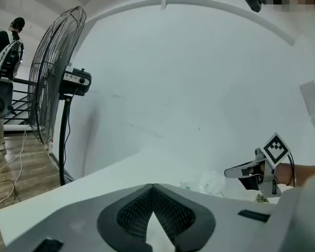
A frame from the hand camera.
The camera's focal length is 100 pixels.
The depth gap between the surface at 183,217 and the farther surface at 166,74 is 19.1 inches.
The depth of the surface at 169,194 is 3.1 inches.
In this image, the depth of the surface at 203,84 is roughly 19.1 inches.
